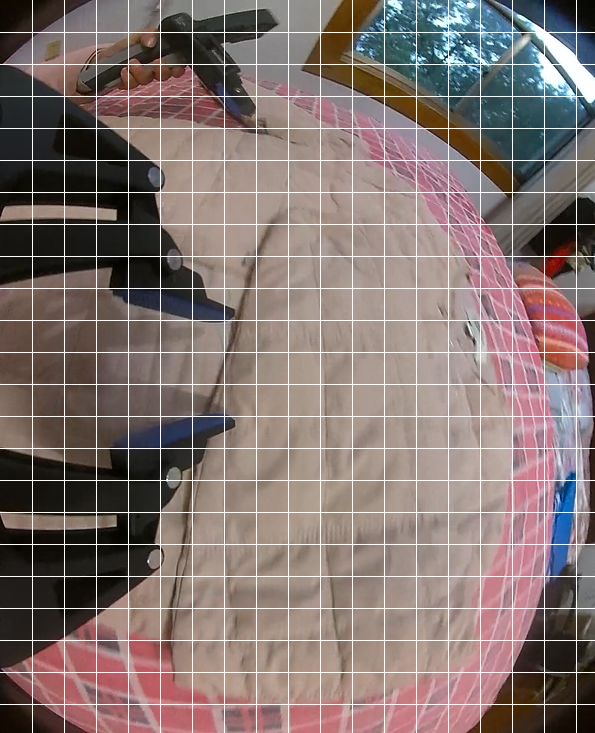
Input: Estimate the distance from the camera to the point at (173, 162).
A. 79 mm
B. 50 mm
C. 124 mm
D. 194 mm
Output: D
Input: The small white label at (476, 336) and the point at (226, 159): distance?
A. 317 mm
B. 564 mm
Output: A
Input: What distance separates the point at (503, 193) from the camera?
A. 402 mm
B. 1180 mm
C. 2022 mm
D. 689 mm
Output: B
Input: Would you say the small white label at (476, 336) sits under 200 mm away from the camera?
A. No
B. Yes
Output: A
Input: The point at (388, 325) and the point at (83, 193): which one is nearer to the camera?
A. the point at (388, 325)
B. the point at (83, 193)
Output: B
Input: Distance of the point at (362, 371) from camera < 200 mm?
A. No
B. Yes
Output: B
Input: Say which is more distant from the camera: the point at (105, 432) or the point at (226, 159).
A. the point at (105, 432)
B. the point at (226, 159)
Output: B
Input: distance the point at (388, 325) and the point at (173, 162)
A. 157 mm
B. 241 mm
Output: B
